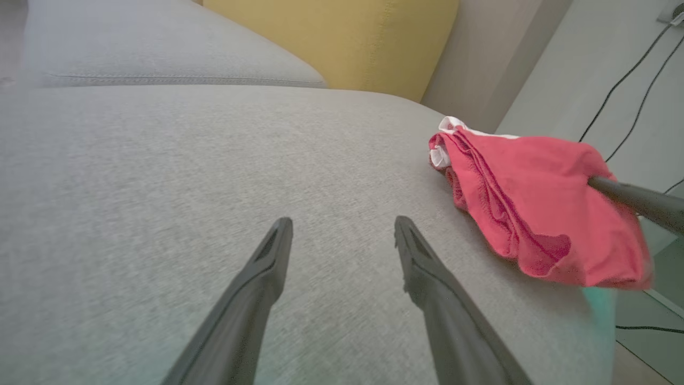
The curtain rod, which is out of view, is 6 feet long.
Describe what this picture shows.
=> A gripper's two dark fingers reach over a light grey upholstered seat, with folded reddish-pink fabric at its right edge and grey and yellow cushions behind.
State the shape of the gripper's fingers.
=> Long and narrow, with blunt tips
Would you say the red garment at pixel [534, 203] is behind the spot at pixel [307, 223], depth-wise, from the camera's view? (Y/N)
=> Y.
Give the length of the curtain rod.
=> The curtain rod is 6 feet long.
